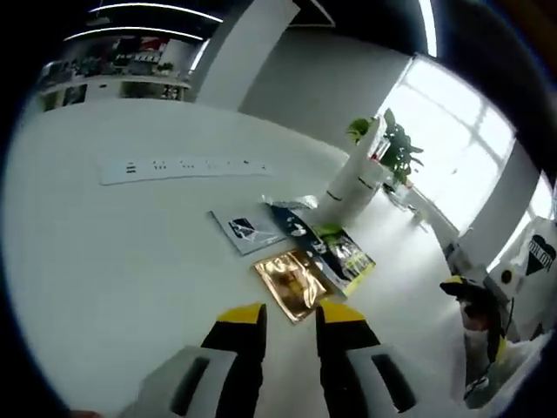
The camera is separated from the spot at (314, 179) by 411 millimetres.
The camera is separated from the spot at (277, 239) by 192 millimetres.
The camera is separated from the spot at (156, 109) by 344 millimetres.
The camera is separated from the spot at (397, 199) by 816 millimetres.
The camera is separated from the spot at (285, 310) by 130 millimetres.
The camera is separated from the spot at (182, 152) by 235 millimetres.
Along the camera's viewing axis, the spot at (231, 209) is 193 millimetres out.
